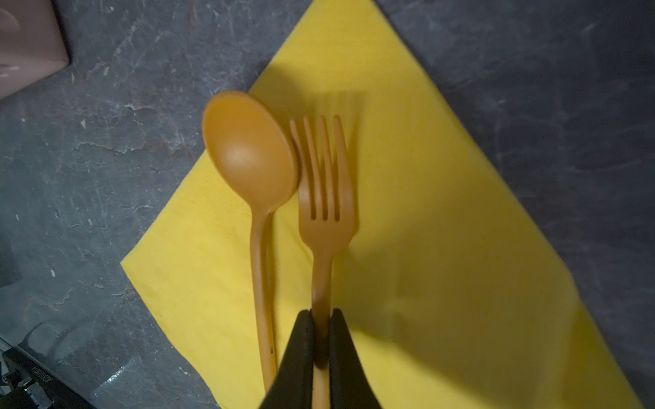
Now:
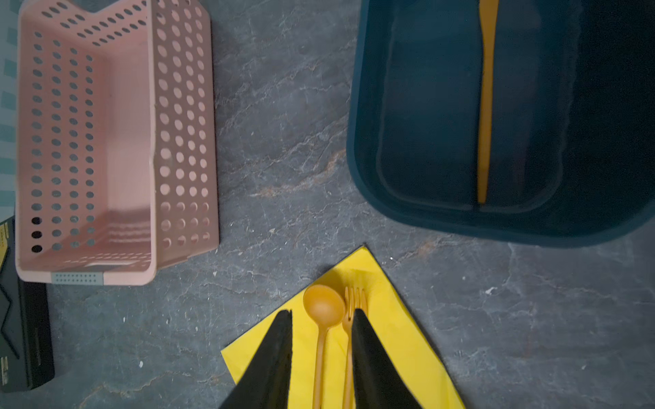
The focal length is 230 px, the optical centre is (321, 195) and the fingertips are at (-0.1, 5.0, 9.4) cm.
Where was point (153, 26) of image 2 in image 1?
out of view
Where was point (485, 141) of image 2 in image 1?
out of view
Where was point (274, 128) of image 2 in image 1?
out of view
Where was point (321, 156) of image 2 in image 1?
out of view
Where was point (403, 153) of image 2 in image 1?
out of view
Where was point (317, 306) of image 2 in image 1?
[236, 153]
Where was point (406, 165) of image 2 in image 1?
out of view
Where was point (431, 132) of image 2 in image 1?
out of view
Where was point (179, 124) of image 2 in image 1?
out of view
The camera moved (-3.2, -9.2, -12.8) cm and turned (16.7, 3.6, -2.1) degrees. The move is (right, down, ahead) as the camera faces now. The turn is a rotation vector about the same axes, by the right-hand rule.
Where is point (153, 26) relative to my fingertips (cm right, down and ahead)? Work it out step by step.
Same point in image 1: out of view, so can't triangulate
Depth ≈ 19.9 cm
Right of the camera ≈ -14.7 cm
Down from the camera ≈ -13.8 cm
Offset = (right, down, depth) - fingertips = (-14.7, -13.8, 19.9) - (-0.1, 5.0, 9.4) = (-14.6, -18.8, 10.5) cm
Between the fingers? no
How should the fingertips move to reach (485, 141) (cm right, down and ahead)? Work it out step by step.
Same point in image 1: out of view, so can't triangulate
Depth ≈ 18.1 cm
Right of the camera ≈ 13.0 cm
Down from the camera ≈ -4.0 cm
Offset = (right, down, depth) - fingertips = (13.0, -4.0, 18.1) - (-0.1, 5.0, 9.4) = (13.1, -9.0, 8.7) cm
Between the fingers? no
